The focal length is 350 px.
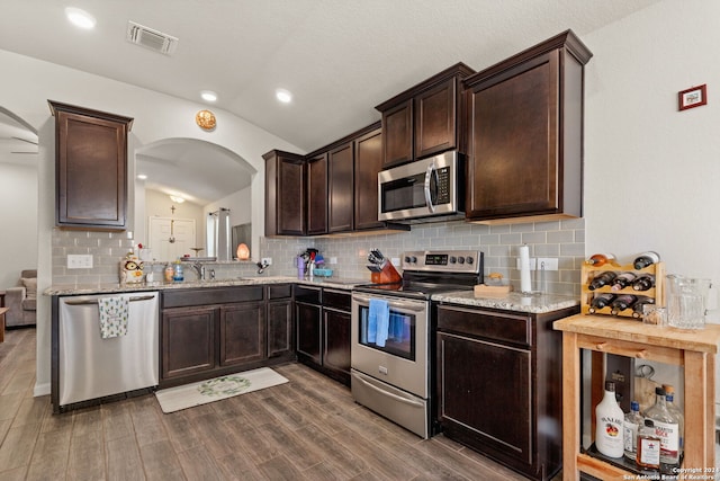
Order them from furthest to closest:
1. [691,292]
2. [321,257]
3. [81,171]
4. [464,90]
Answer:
[321,257], [81,171], [464,90], [691,292]

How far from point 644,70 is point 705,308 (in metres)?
1.30

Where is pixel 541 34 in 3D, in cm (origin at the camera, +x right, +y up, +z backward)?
(115, 130, -218)

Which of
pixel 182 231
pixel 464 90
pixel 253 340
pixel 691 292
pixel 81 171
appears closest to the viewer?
pixel 691 292

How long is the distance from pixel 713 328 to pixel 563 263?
0.76 metres

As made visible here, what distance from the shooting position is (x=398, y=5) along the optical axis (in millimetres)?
2225

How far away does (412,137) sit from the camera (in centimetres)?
272

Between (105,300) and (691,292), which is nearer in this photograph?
(691,292)

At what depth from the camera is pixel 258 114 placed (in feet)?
13.1

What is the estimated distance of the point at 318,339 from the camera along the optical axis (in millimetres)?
3406

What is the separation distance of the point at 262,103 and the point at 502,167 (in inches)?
105

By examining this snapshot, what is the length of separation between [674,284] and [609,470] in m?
0.93

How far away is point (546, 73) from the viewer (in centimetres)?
199

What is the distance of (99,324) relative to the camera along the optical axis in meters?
2.73

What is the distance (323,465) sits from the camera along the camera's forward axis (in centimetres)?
195

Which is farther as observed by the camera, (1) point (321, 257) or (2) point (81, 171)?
(1) point (321, 257)

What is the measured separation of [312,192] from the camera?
4168 millimetres

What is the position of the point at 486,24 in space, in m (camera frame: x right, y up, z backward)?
(0.81, 1.38, -2.21)

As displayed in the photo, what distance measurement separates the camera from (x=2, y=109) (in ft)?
9.62

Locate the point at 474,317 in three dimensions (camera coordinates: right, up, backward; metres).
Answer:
(0.67, -0.45, -2.02)

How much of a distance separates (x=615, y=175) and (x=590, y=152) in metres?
0.21

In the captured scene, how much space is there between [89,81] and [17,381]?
2874mm

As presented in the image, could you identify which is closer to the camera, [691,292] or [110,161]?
[691,292]
